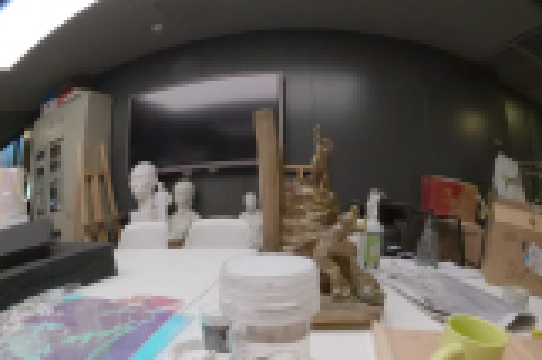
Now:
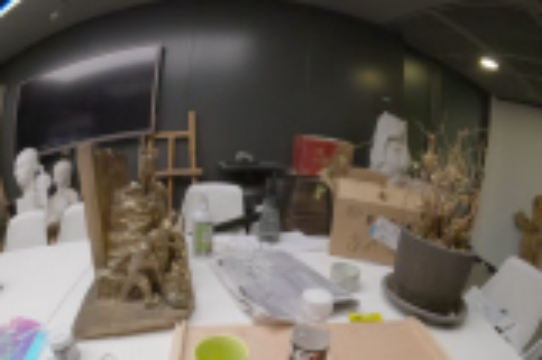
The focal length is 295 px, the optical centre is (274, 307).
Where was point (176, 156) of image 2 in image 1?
hidden
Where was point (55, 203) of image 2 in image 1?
[175, 222]
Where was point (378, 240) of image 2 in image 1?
[531, 269]
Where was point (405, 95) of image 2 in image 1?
[510, 137]
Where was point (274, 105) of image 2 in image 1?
[398, 145]
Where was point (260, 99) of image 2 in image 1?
[385, 137]
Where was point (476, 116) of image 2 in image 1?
out of view
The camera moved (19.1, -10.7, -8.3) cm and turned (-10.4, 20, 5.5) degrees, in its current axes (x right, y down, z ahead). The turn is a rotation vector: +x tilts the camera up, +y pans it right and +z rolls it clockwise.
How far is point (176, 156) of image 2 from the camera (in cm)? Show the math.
In image 1: hidden, so can't triangulate
Estimated depth ≈ 214.5 cm
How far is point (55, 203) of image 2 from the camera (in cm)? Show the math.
In image 1: (175, 222)
Lens distortion: too large to triangulate
Estimated depth ≈ 174.4 cm
